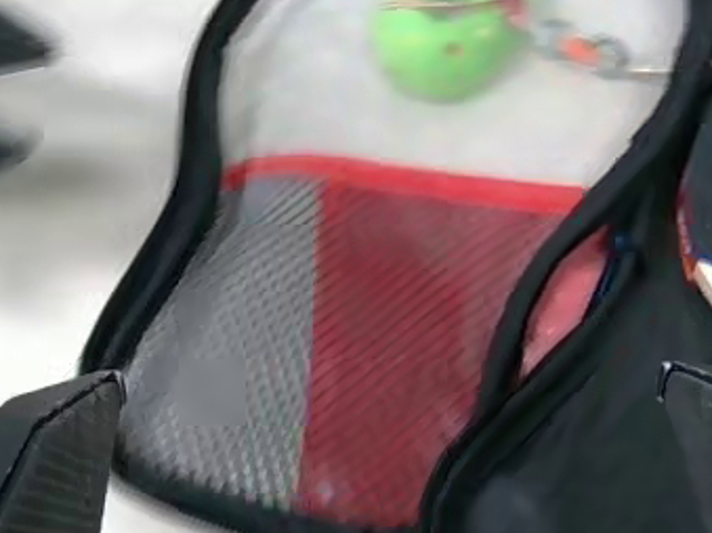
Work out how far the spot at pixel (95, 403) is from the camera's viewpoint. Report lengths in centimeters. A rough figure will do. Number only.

9

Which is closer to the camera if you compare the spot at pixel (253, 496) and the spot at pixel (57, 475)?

spot at pixel (57, 475)

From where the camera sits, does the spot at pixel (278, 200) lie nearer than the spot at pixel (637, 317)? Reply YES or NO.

NO.

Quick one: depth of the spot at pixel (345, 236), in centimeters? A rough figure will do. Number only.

26

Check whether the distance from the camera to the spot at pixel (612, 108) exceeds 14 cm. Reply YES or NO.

YES.

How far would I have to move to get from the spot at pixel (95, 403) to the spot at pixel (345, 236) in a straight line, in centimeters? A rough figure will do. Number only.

17

